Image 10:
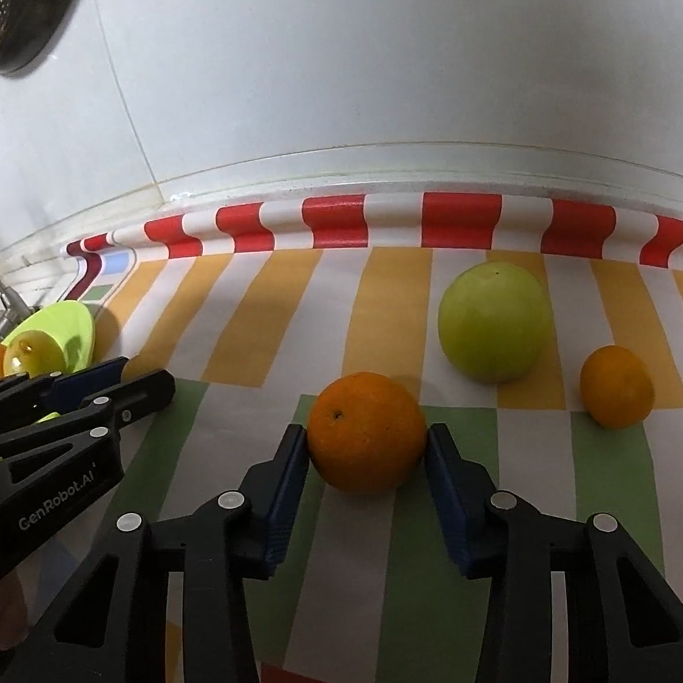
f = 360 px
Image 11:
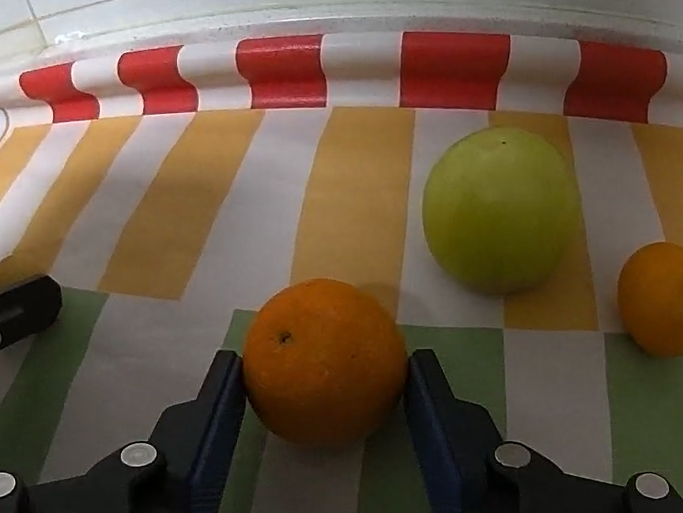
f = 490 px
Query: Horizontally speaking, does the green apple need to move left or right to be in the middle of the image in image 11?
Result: left
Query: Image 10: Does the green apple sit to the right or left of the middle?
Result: right
